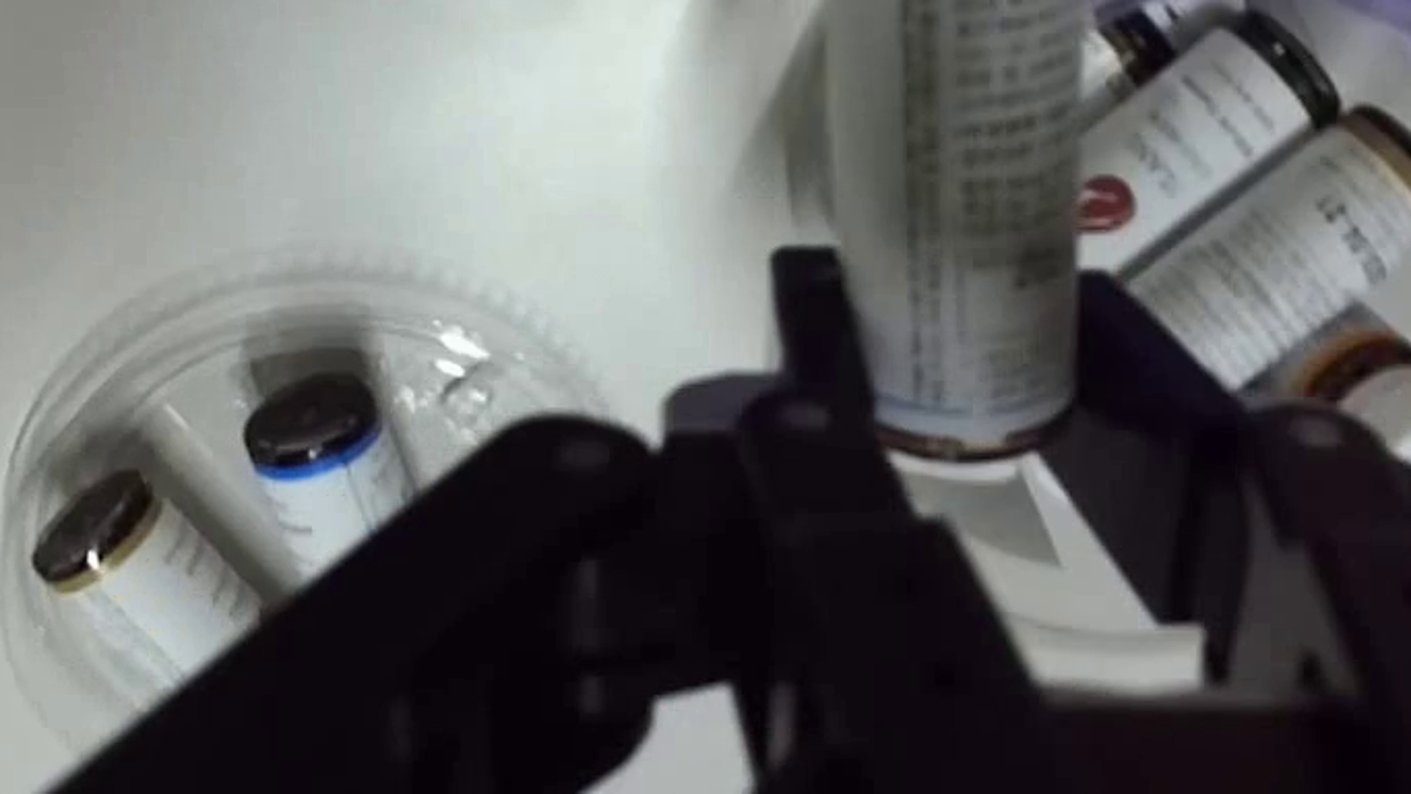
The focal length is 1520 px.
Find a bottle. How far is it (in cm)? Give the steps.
Position in the image: (955, 56)
Opposite edges: (822, 41), (1085, 44)
Span in pixels = √((1085 - 822)² + (44 - 41)²) = 263 px
Physical span ≈ 2.6 cm
Distance = focal length × physical span / span in pixels = 1520 × 2.6 / 263 = 15.0 cm
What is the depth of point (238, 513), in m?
0.287
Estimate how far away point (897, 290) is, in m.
0.155
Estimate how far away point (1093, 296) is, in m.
0.162
